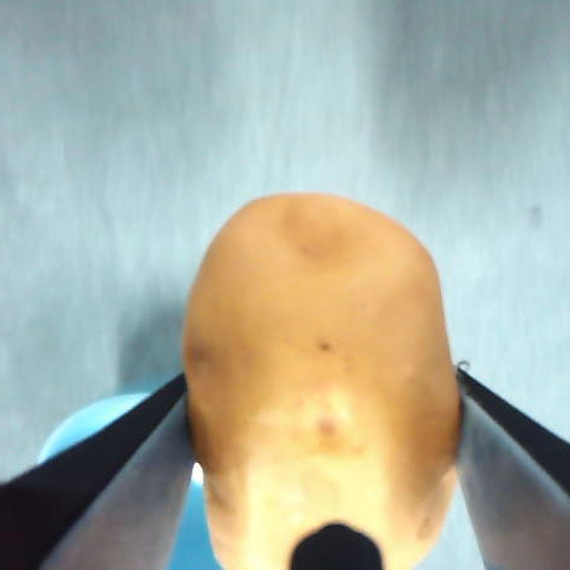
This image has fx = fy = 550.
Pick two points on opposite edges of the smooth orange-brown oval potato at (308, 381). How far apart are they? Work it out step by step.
True size ≈ 5.4 cm
Edge pixels: (188, 381), (454, 381)
Size in pixels = 454 − 188 = 266 px
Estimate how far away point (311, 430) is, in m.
0.090
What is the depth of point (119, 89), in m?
0.238
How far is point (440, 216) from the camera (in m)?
0.245
